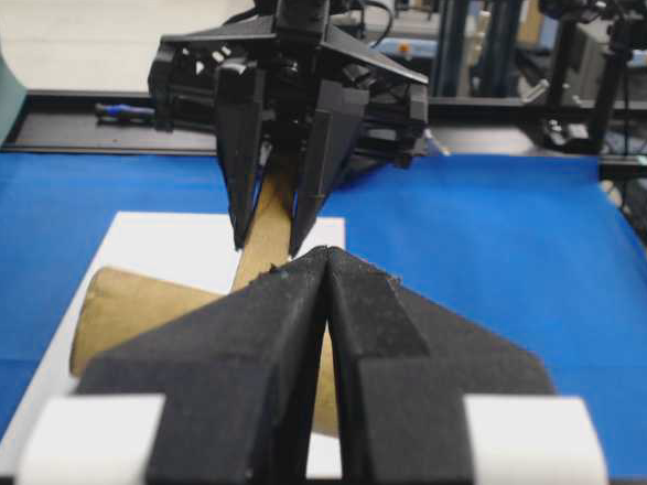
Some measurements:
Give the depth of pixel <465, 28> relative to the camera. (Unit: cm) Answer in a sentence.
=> Relative to the camera, pixel <465, 28> sits at a depth of 185.3 centimetres.
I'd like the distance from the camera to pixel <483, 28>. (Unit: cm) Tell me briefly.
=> Pixel <483, 28> has a depth from the camera of 199.1 centimetres.
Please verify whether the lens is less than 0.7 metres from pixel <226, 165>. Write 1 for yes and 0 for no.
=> 1
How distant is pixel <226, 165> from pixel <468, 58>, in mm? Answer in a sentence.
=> Measured in 3D, the distance from pixel <468, 58> to pixel <226, 165> is 1745 millimetres.
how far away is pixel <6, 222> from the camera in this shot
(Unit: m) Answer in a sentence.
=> Relative to the camera, pixel <6, 222> sits at a depth of 0.663 metres.
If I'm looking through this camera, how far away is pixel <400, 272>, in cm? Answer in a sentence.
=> The estimated depth of pixel <400, 272> from the camera is 61.8 centimetres.
